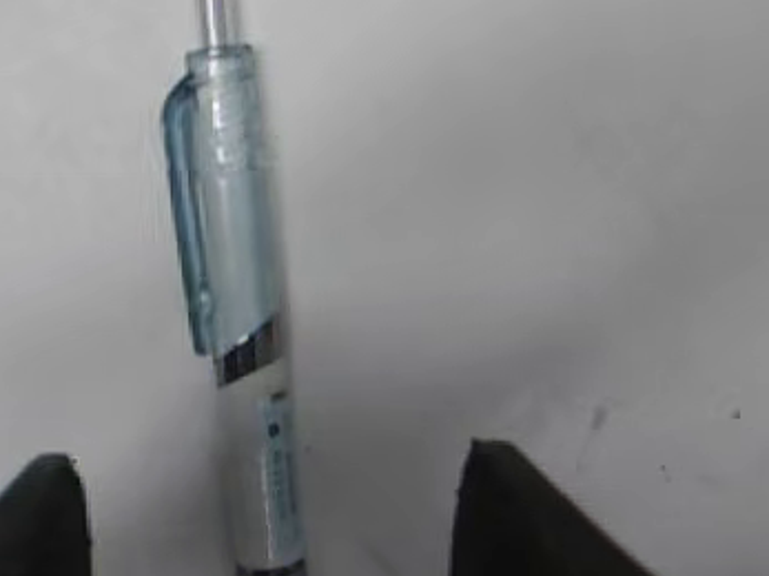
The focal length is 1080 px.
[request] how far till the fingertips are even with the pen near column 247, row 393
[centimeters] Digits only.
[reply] 4.3
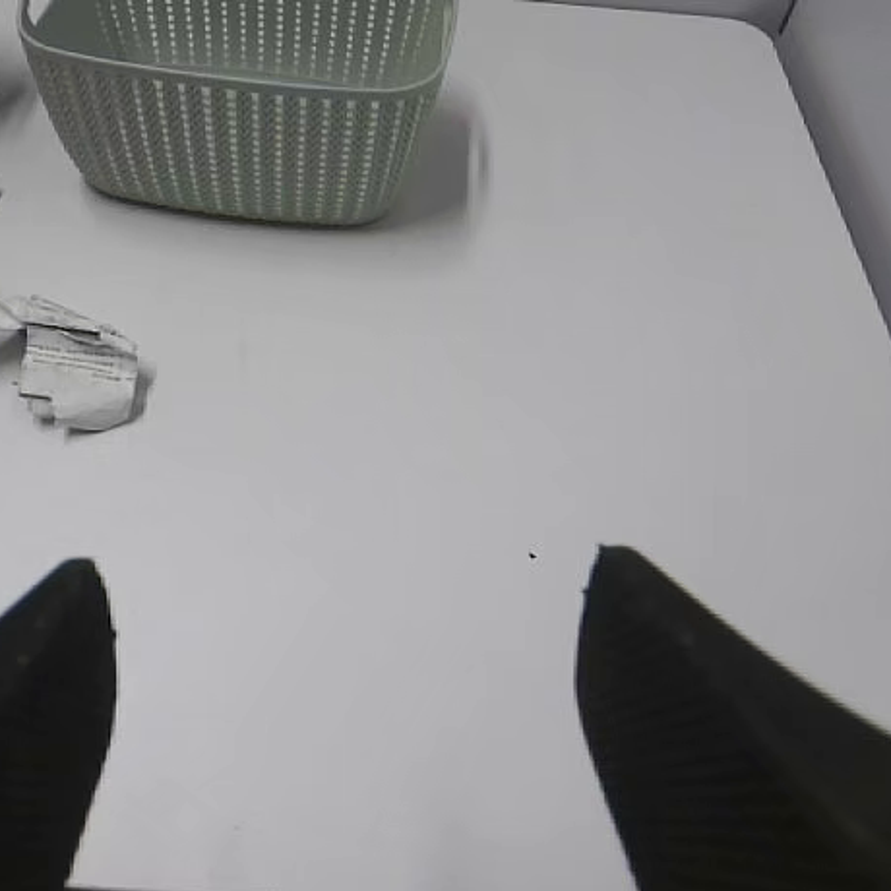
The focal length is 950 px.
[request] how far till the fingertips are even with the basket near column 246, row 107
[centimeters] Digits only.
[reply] 35.7
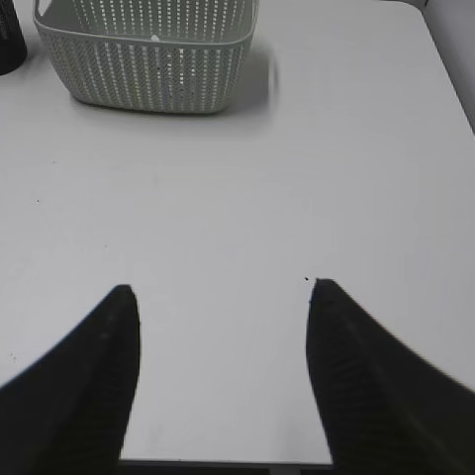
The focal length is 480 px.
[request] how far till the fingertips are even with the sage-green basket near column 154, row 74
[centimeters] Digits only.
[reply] 35.7
